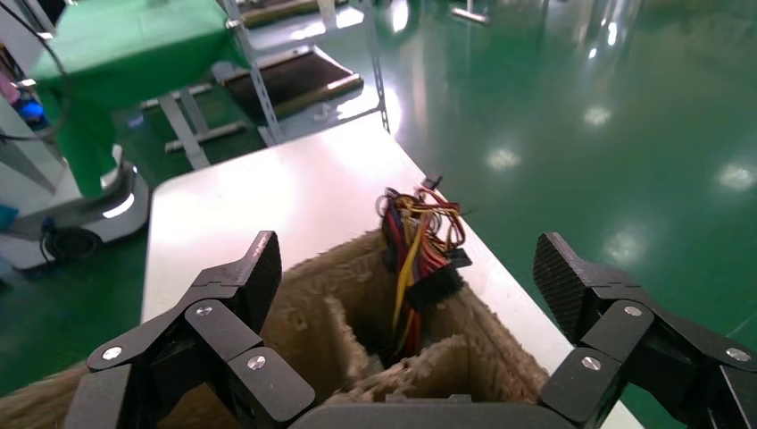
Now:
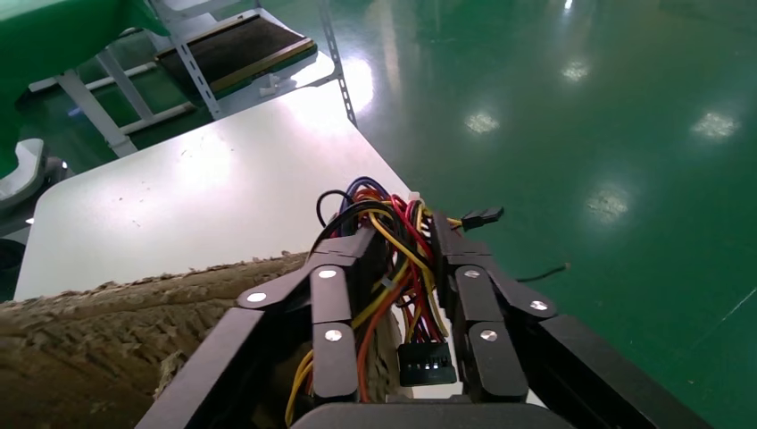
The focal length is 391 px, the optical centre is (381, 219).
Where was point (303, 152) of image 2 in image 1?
[365, 169]
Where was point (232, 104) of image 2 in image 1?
[290, 127]
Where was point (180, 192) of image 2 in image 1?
[268, 194]
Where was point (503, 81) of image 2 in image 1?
[526, 121]
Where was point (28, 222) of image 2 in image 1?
[104, 214]
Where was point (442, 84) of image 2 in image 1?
[470, 120]
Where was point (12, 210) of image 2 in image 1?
[93, 204]
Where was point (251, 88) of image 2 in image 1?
[306, 114]
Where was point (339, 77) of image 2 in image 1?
[382, 109]
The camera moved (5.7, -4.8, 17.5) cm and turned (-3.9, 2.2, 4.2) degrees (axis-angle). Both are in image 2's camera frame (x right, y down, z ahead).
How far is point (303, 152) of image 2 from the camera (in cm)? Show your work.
Match in image 1: (365, 169)
Lens distortion: small
With the camera's turn undone = (365, 169) rotated by (3.9, -2.2, -4.2) degrees = (345, 143)
Parallax in x = 345 - 303 = 42 px
Pixels from centre = 345 - 381 = -36 px
Depth = (focal length · move right - pixels from centre · move ahead) / parallax = (391 · 5.7 - (-36) · 17.5) / 42 = (2228.7 - (-630)) / 42 = 2858.7 / 42 = 68.1 cm
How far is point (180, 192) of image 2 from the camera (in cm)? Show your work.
Match in image 1: (268, 194)
Lens distortion: small
With the camera's turn undone = (268, 194) rotated by (3.9, -2.2, -4.2) degrees = (248, 176)
Parallax in x = 248 - 180 = 68 px
Pixels from centre = 248 - 381 = -133 px
Depth = (focal length · move right - pixels from centre · move ahead) / parallax = (391 · 5.7 - (-133) · 17.5) / 68 = (2228.7 - (-2327.5)) / 68 = 4556.2 / 68 = 67.0 cm
